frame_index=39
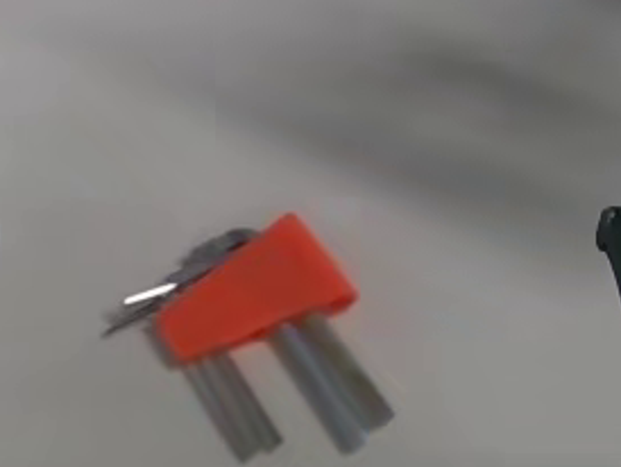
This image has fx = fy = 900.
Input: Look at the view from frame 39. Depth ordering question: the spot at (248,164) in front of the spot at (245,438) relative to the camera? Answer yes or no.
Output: no
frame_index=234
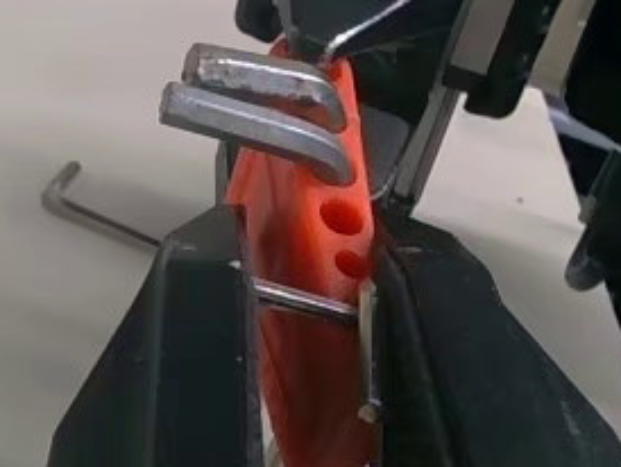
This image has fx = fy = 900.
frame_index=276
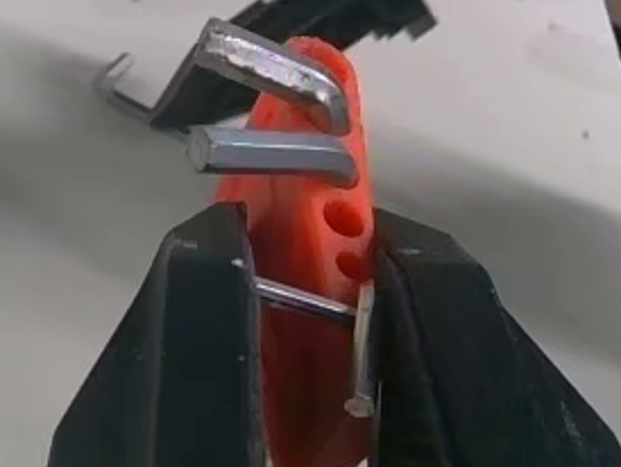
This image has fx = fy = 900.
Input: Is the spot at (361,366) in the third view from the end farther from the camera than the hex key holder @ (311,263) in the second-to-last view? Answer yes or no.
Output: yes
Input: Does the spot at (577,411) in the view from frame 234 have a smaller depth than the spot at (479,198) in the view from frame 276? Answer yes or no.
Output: yes
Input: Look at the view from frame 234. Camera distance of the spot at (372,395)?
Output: 3.2 inches
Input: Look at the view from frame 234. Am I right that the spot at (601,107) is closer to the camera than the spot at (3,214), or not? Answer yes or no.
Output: yes
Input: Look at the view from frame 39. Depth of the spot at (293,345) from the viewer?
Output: 9.1 inches
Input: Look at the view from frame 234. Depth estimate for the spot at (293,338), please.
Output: 3.5 inches
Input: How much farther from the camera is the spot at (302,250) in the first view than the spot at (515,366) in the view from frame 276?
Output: 6.6 inches
